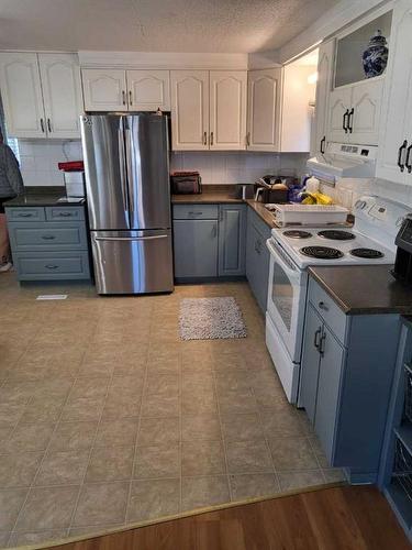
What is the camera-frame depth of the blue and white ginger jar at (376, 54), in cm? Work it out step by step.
Opposite edges: (377, 31), (373, 77)
Actual size across the view ≈ 24.1 cm
Size in pixels = √((377 - 373)² + (77 - 31)²) = 46 px
Focal length ≈ 410 px
Distance from the camera = focal length · actual size / size in pixels = 410 · 24.1 / 46 = 214.8 cm
